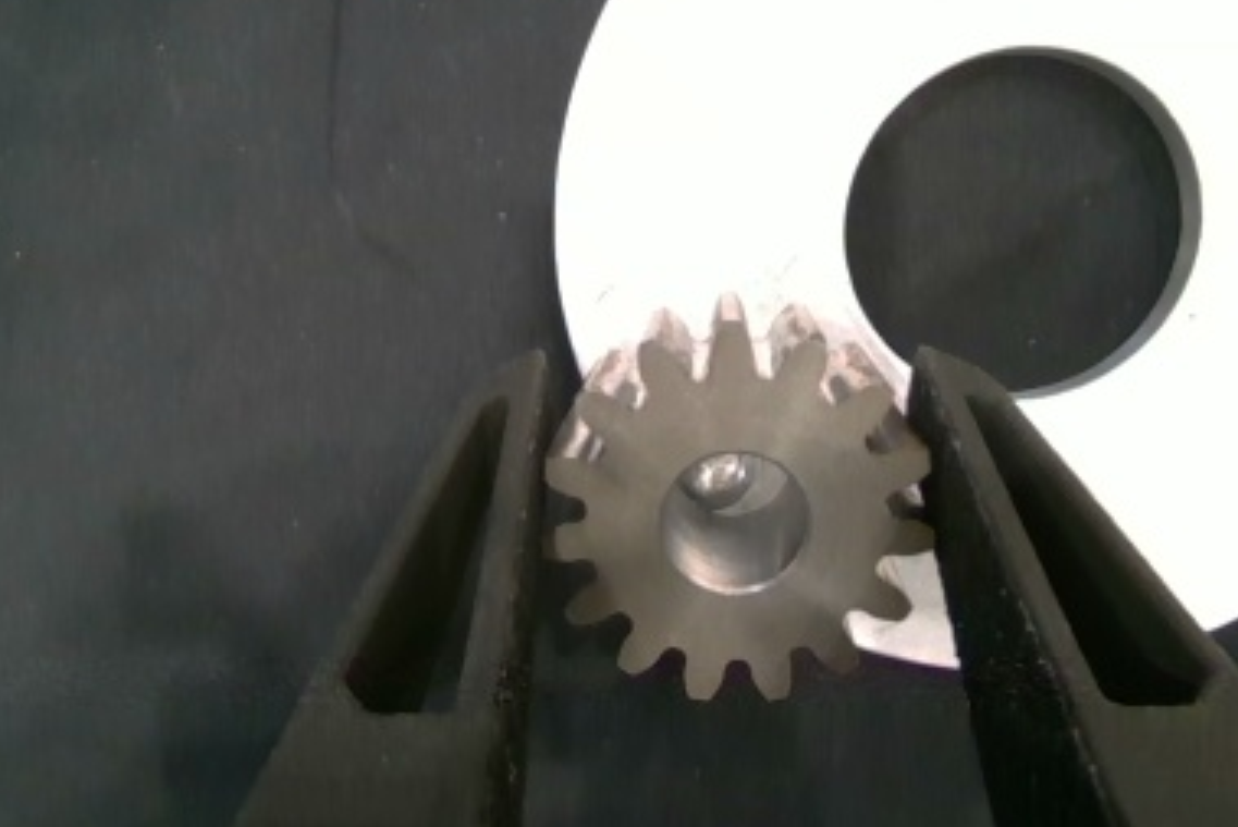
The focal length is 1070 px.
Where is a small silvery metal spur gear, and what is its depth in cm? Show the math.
Location: (736, 537)
Endpoints: (590, 372), (845, 617)
Span in the image = √((845 - 590)² + (617 - 372)²) = 354 px
Real span ≈ 3.7 cm
Depth = focal length × real span / span in the image = 1070 × 3.7 / 354 = 11.2 cm
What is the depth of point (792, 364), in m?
0.106
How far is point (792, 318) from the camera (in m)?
0.113
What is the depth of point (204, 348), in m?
0.177
